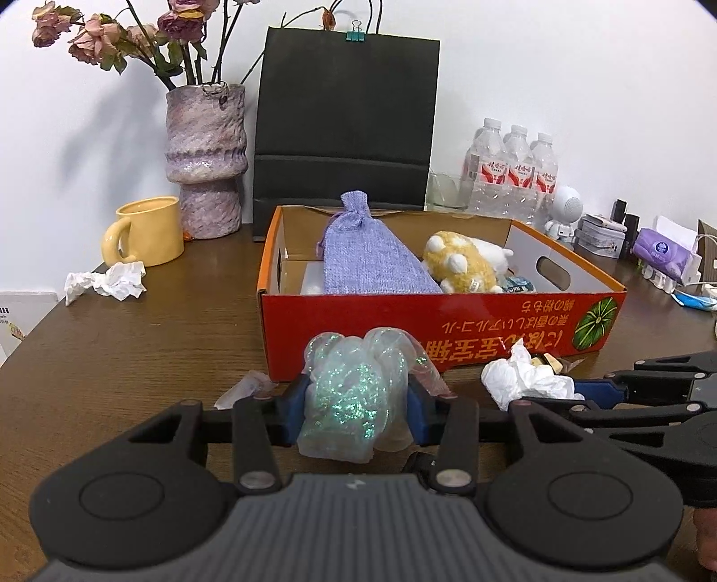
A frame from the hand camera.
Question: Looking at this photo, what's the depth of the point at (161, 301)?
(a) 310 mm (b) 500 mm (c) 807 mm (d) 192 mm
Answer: a

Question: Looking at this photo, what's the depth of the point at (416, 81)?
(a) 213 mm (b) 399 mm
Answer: b

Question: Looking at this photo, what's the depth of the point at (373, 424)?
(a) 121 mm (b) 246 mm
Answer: a

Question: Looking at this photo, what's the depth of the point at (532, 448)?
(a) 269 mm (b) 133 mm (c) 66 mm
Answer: c

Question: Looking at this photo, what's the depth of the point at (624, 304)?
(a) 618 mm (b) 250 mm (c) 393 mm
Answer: c

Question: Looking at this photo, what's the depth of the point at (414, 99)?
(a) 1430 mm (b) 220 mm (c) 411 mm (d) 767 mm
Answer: c

